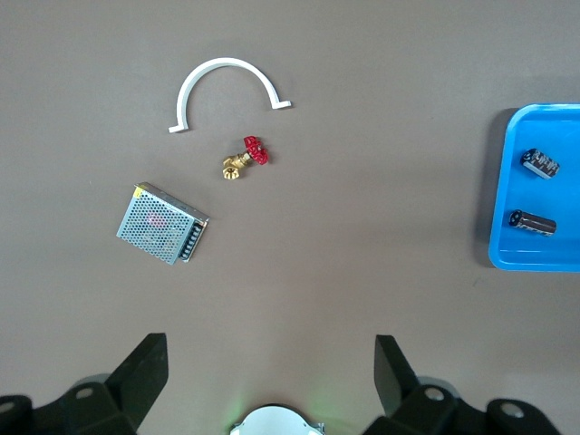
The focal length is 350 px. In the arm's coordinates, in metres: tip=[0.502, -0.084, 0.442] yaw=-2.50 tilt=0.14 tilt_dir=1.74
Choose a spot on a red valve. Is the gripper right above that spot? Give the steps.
Red valve: at (258, 153)
Going straight down, the gripper lands at: (303, 201)
Gap right in the image ~ -0.066 m
Gap up in the image ~ 0.083 m
Image right, in the arm's axes = (cos(yaw), sin(yaw)) = (cos(-2.50), sin(-2.50)) = (-0.801, -0.598)
Image up, in the arm's axes = (-sin(yaw), cos(yaw)) = (0.598, -0.801)
Move = gap right * image right + gap up * image up = -0.066 * (-0.801, -0.598) + 0.083 * (0.598, -0.801) = (0.103, -0.027) m
Target = tip + move = (0.502, -0.084) + (0.103, -0.027) = (0.605, -0.111) m
Length of the move = sqrt(0.103**2 + (-0.027)**2) = 0.106 m
Lined up (within 0.02 m)? 0.106 >= 0.02, so no
